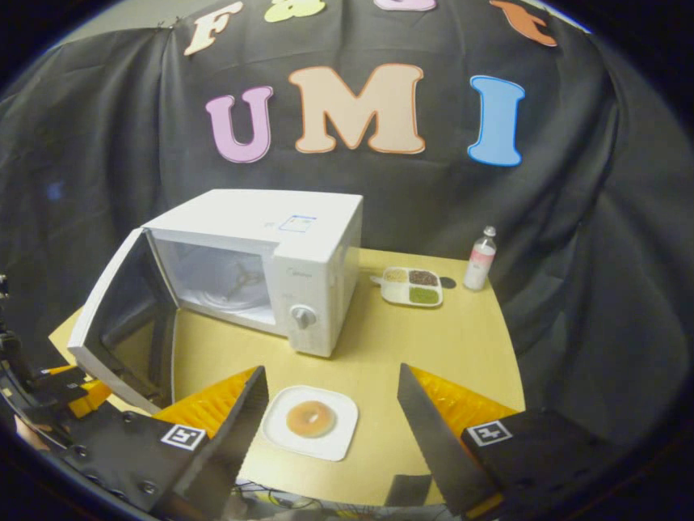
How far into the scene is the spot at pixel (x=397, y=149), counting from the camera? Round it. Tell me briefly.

The camera is 24 inches from the spot at pixel (x=397, y=149).

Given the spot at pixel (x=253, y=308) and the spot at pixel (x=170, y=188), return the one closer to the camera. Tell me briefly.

Looks like the spot at pixel (x=253, y=308).

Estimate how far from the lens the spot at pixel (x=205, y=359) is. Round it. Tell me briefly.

Around 17 inches.

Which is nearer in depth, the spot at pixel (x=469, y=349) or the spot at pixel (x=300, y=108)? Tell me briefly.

Going with the spot at pixel (x=469, y=349).

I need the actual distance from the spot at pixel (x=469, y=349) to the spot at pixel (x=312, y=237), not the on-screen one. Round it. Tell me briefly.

It's about 16 inches.

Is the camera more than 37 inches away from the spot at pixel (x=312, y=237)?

No

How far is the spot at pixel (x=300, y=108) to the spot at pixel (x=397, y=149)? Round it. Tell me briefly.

Straight line: 12 inches.

